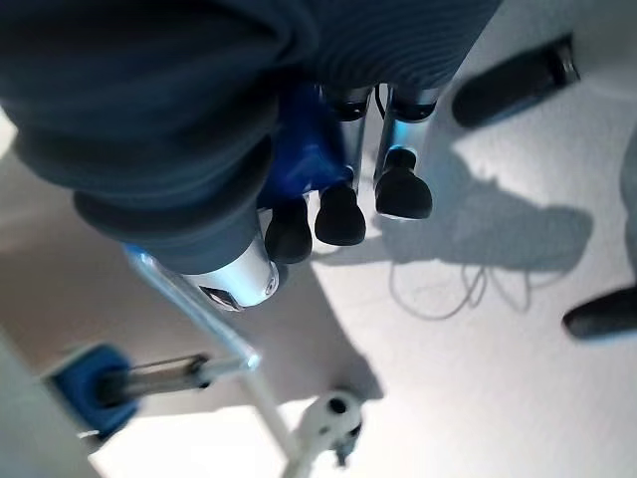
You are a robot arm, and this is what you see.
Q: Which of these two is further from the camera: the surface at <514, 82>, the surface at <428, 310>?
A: surface at <428, 310>
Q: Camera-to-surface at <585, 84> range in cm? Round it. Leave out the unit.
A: 39
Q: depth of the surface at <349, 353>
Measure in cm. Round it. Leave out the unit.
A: 64
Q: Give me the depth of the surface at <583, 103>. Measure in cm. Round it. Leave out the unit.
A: 40
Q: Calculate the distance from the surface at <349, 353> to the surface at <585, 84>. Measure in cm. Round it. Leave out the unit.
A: 55
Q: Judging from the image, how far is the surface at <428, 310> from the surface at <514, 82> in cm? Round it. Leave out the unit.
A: 36
